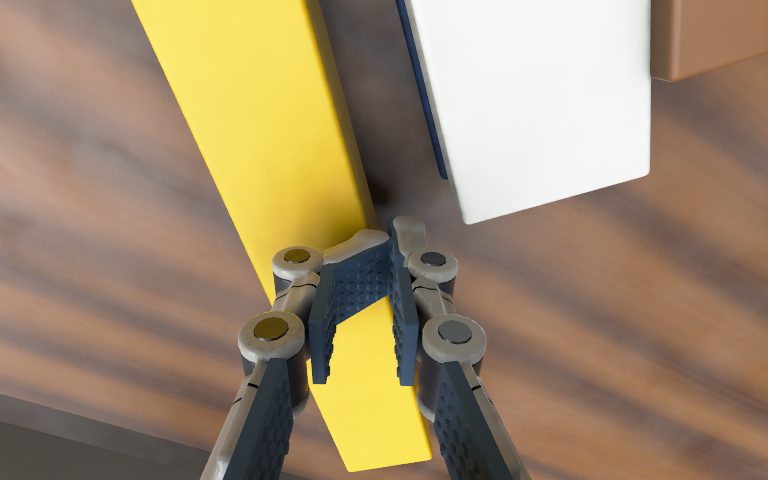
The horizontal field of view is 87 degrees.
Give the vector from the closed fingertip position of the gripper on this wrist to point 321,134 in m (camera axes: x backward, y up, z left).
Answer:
(0.015, 0.042, 0.015)

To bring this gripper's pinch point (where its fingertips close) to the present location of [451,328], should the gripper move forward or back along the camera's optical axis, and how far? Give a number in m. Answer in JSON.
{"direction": "back", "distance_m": 0.044}

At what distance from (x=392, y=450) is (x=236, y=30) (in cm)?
19.0

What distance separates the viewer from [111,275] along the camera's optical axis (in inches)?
7.41

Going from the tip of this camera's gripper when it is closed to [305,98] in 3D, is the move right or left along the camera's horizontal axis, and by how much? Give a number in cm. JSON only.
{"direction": "left", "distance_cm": 1.9}

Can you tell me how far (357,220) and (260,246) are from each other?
1.41 inches

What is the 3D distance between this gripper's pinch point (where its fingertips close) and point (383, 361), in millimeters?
53

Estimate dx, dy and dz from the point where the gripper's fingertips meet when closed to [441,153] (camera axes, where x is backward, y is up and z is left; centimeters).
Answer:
(-1.5, 4.2, -2.6)

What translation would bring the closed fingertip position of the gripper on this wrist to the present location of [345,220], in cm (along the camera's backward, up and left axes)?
(0.1, 1.6, 0.9)

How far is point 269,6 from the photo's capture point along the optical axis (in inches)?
4.24

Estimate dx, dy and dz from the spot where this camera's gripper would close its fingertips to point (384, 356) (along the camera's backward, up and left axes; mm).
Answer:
(-31, -39, -4)

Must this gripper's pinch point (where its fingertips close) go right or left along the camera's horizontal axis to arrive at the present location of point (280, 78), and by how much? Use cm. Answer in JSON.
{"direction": "left", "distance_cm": 2.6}

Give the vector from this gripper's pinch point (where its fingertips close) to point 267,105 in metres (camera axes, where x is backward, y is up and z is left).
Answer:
(0.020, 0.049, 0.030)

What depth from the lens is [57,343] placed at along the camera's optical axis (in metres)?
0.208

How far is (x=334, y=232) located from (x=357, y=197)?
0.015 m

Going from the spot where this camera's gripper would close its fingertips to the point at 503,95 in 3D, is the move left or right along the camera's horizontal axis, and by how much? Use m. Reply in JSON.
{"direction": "right", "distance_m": 0.038}

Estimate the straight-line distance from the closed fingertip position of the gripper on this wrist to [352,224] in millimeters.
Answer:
16

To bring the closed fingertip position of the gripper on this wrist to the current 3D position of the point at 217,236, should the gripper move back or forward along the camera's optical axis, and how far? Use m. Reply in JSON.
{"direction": "forward", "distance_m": 0.040}

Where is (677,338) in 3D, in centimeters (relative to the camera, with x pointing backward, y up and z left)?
(-21.4, -5.2, -15.5)

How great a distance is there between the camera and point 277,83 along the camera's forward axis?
0.384ft
